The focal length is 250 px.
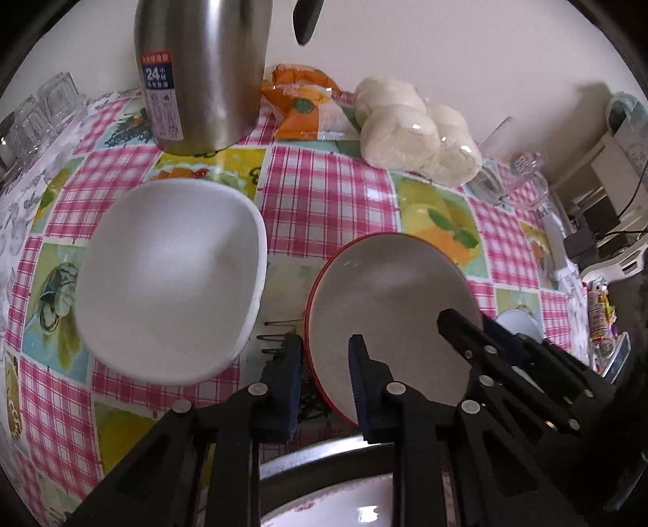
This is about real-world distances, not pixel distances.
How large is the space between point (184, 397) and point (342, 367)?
10.8cm

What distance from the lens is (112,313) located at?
10.4cm

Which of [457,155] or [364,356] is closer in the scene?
[364,356]

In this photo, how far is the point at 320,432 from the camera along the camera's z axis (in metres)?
0.15

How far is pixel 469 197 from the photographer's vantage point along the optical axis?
0.889 ft

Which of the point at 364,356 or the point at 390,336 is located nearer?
the point at 364,356

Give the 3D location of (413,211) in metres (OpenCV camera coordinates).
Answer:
(0.090, -0.067, 0.229)

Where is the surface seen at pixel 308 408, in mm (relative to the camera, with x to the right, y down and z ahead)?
(-10, 87, 151)

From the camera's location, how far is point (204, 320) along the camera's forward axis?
0.490 feet

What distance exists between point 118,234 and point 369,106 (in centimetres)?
24.7

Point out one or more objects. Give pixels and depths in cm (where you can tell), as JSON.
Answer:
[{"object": "white bowl", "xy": [170, 275], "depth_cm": 15.3}, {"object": "steel thermos jug", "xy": [203, 73]}, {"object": "red-rimmed bowl", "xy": [389, 292], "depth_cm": 16.6}, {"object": "pale blue bowl", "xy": [519, 320], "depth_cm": 16.0}]

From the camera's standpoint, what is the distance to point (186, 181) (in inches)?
4.65

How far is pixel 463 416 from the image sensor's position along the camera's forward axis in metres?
0.06

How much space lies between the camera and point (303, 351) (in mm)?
110

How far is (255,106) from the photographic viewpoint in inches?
8.09

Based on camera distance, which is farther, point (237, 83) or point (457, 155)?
point (457, 155)

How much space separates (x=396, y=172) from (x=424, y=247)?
0.457ft

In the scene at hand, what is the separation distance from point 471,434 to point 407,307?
0.380ft
